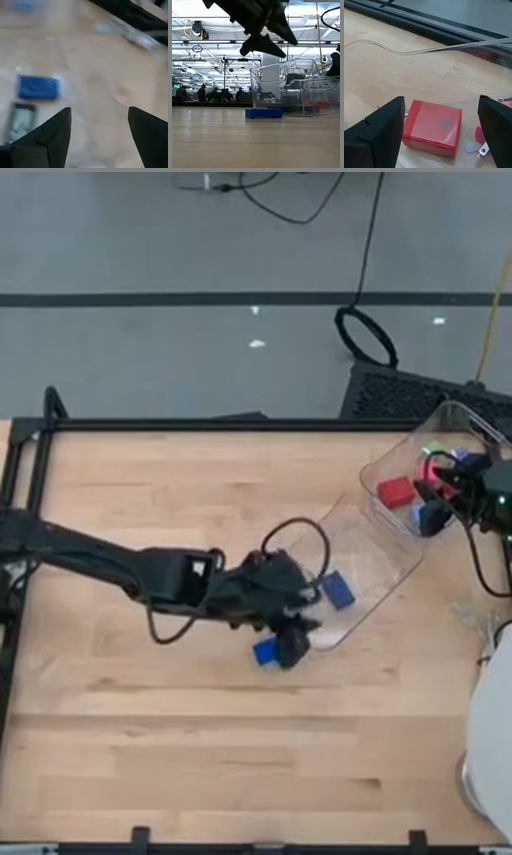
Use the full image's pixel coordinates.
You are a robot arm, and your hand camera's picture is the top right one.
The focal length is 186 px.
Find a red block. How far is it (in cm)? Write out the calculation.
Location: (431, 127)
Edges: (427, 151), (437, 103)
Span in the image = √((437 − 427)² + (151 − 103)²) = 49 px
Physical span ≈ 4.9 cm
Distance = focal length × physical span / span in the image = 186 × 4.9 / 49 = 18.6 cm
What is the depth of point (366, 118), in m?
0.076
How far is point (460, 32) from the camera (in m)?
0.303
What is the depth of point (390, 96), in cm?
25.3
